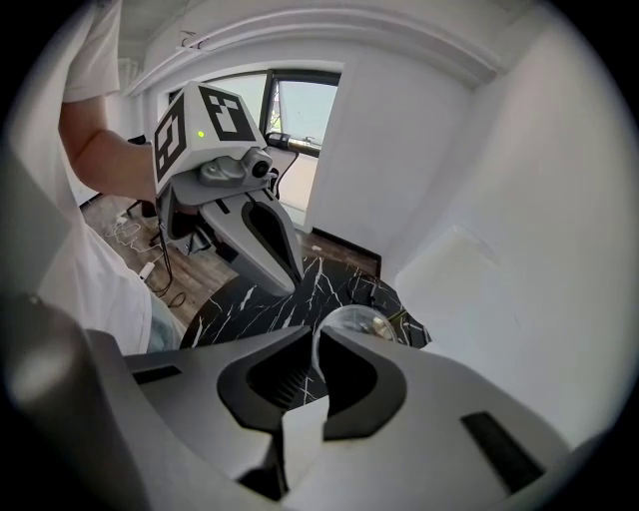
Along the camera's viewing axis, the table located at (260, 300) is 43.7cm out.
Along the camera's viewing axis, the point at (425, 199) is 117.3cm out.
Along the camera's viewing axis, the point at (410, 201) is 130.9cm out.
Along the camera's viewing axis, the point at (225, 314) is 37.4cm out.
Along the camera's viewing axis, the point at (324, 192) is 159.9cm out.
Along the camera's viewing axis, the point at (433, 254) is 24.3cm out.
